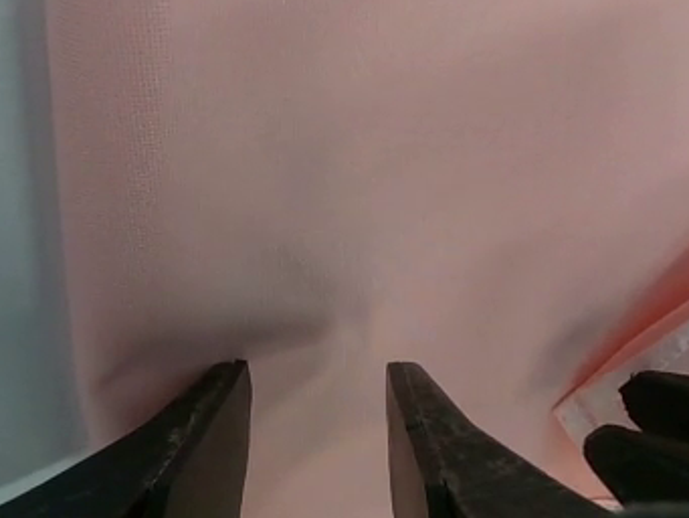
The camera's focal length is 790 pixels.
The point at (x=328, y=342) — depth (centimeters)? It's roughly 15.8 cm from the lens.
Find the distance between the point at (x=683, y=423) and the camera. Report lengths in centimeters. Approximately 19.5 cm.
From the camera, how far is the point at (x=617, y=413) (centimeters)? The camera is 22.5 cm from the point at (x=617, y=413).
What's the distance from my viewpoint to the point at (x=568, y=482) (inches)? The depth is 9.7 in.
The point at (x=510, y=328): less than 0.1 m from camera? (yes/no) no
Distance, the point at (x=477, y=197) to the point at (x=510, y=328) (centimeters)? That's roughly 4.4 cm.
